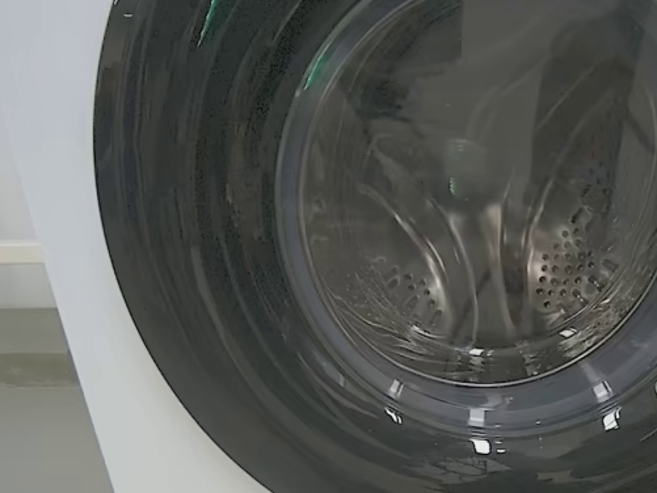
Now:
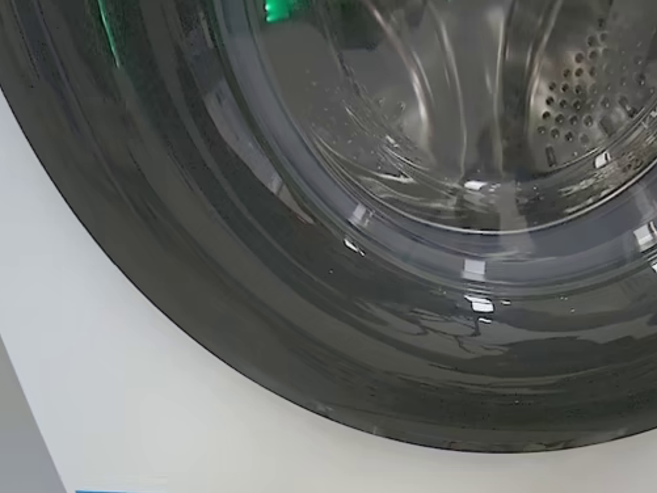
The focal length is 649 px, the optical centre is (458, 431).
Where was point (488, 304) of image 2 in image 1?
[486, 445]
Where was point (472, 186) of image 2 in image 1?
[474, 352]
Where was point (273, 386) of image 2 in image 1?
out of view
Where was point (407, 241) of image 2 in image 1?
[420, 397]
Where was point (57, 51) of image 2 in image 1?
[174, 293]
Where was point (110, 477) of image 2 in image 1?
out of view
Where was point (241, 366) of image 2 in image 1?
out of view
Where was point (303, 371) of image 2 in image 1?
out of view
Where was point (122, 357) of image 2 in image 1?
out of view
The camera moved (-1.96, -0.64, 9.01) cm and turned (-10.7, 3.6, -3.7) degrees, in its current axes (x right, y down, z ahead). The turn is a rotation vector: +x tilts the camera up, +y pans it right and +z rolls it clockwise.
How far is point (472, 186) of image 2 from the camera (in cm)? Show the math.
Same point in image 1: (474, 352)
Lens distortion: small
With the camera's turn undone = (474, 352) rotated by (10.7, -3.6, 3.7) degrees = (442, 225)
Parallax in y = 225 − 186 = 39 px
Pixels from centre = 225 − 431 = -206 px
Depth = (focal length × move down − pixels from centre × move ahead) ÷ parallax = (649 × (-0.64) − (-206) × 9.01) ÷ 39 = (-415.36 − (-1856.06)) ÷ 39 = 1440.7 ÷ 39 = 36.9 cm
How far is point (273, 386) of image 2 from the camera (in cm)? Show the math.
Same point in image 1: out of view, so can't triangulate
Estimated depth ≈ 36.2 cm
